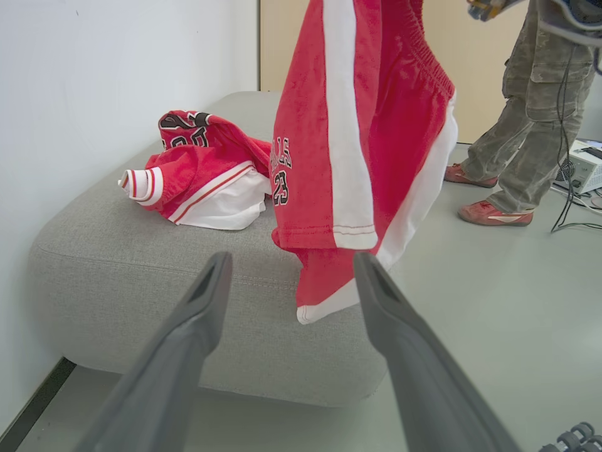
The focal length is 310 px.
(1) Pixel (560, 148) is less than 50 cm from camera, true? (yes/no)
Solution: No.
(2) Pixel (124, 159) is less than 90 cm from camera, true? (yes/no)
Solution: Yes.
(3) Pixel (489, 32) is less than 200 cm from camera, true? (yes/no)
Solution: Yes.
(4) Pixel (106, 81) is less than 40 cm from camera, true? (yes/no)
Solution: No.
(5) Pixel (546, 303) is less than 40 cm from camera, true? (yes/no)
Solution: No.
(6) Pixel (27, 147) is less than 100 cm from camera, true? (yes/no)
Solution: Yes.
